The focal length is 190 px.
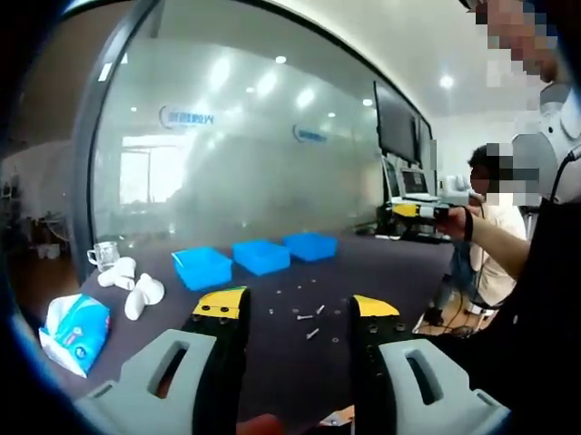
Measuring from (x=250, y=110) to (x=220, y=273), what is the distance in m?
0.713

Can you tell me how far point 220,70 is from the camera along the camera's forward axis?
2.161 ft

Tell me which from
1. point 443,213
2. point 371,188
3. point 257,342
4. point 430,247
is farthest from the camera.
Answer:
point 371,188

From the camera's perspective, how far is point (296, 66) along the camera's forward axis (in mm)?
910

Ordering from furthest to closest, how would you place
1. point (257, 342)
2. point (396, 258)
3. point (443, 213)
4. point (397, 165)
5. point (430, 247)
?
point (397, 165), point (430, 247), point (396, 258), point (443, 213), point (257, 342)

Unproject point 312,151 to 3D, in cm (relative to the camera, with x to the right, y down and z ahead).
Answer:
(9.3, -32.7, 101.7)

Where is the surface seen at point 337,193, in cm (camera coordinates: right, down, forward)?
(25.3, -11.0, 115.4)

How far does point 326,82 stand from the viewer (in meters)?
1.064

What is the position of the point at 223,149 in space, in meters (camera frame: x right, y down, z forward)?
(-0.296, -0.257, 0.726)

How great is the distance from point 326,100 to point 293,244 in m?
0.941

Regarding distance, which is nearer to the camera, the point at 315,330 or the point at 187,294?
the point at 315,330

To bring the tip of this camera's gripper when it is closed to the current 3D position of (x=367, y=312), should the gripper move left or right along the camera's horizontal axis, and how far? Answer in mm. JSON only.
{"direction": "right", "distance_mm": 38}

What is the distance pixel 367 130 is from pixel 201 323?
1.576 metres

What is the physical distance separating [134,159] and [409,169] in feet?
5.729

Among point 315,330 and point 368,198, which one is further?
point 368,198

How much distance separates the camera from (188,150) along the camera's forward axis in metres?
0.636

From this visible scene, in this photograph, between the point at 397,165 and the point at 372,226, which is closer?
the point at 372,226

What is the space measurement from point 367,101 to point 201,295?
1711 millimetres

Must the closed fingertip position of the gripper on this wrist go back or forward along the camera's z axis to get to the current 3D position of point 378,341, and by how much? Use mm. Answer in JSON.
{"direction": "back", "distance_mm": 64}

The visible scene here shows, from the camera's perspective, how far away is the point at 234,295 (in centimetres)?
9.6

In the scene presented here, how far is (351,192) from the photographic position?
1245 millimetres

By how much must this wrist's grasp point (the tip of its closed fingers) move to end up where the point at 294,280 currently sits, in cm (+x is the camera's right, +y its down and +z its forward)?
(0.0, 11.5, 31.8)

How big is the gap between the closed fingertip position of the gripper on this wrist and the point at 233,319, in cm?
5.4

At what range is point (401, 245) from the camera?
678mm

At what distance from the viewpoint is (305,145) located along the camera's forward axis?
985 mm

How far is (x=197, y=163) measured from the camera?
66.4 cm

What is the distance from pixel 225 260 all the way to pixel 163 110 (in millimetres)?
633
